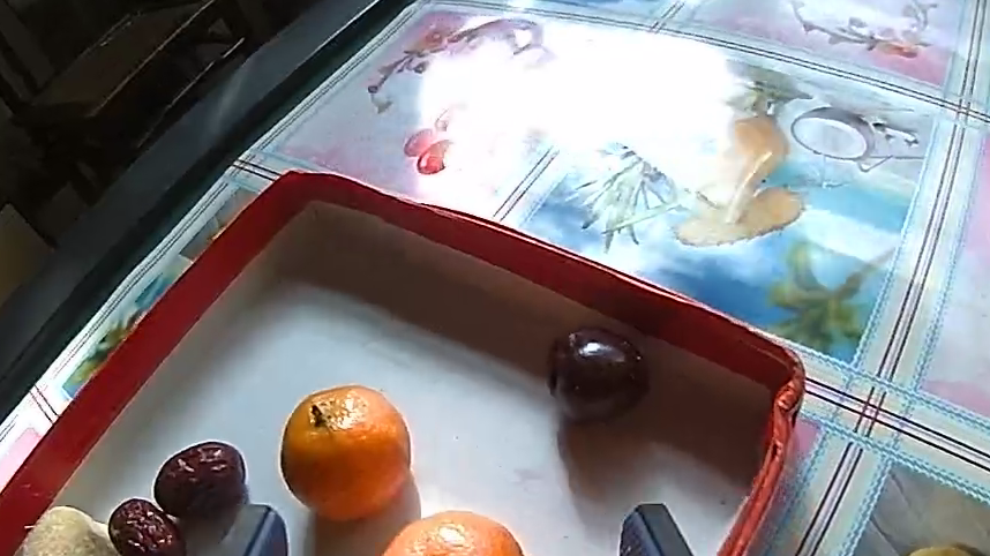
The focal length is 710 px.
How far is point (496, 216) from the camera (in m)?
0.257
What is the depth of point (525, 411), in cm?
20.3
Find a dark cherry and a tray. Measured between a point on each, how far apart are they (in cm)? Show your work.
Dark cherry: at (595, 373), depth ≈ 17.9 cm
Tray: at (785, 392), depth ≈ 15.2 cm
Gap across the image ≈ 4.1 cm
Depth gap = 17.9 − 15.2 = 2.7 cm
Total distance = √(gap across the image² + depth gap²) = √(4.1² + 2.7²) = 4.9 cm
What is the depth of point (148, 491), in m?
0.228
